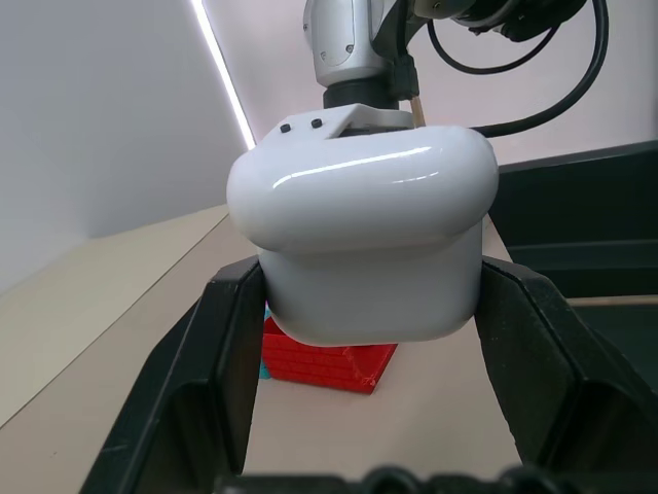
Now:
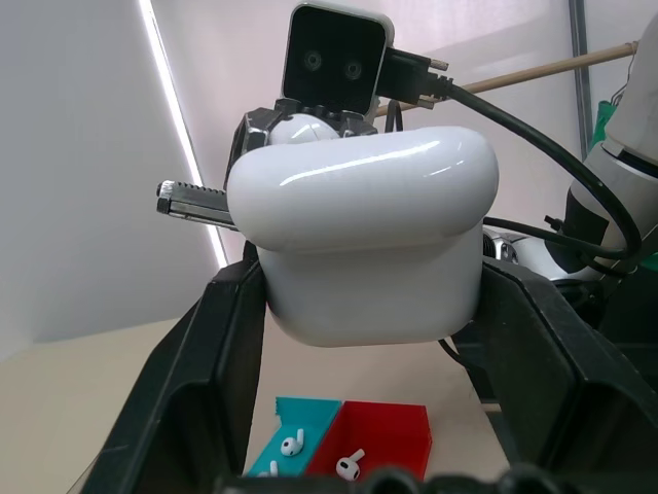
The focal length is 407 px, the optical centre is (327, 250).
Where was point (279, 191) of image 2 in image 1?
moved
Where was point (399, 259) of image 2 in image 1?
moved
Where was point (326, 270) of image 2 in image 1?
moved
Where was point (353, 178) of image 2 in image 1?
moved
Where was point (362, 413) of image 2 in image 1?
hidden
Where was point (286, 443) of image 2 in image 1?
hidden
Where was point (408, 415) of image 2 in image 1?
hidden
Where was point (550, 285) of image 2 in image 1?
on the gripper
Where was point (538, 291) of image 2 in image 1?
on the gripper
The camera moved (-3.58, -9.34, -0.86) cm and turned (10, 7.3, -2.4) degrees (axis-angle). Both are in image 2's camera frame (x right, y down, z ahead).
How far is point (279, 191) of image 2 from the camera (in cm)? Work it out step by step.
In image 1: it moved, so can't triangulate
Estimated depth ≈ 7.4 cm
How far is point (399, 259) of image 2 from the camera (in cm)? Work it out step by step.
In image 1: it moved, so can't triangulate
Estimated depth ≈ 8.6 cm
